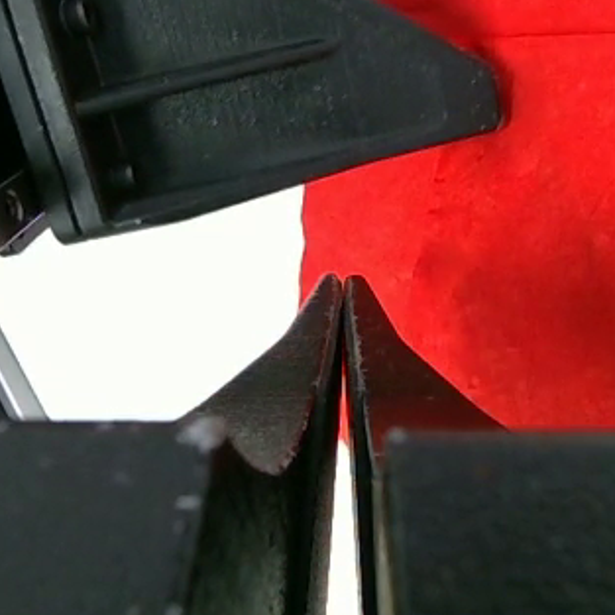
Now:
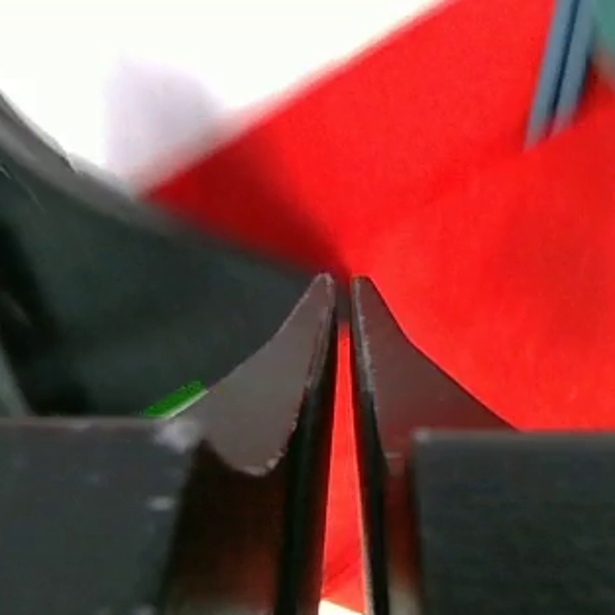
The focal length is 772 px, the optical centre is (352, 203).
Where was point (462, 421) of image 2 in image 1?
on the gripper
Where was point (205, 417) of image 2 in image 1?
on the gripper
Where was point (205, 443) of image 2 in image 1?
on the gripper
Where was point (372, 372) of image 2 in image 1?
on the gripper
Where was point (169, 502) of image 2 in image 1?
on the gripper
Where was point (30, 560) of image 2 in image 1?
on the gripper
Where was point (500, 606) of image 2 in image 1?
on the gripper
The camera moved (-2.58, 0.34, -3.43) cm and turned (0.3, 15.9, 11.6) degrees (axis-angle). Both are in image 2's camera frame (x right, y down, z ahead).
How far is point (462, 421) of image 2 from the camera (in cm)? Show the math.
Match in image 1: it moves with the camera, so can't triangulate
Estimated depth ≈ 8.0 cm
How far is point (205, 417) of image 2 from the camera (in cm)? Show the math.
Match in image 1: it moves with the camera, so can't triangulate
Estimated depth ≈ 7.9 cm
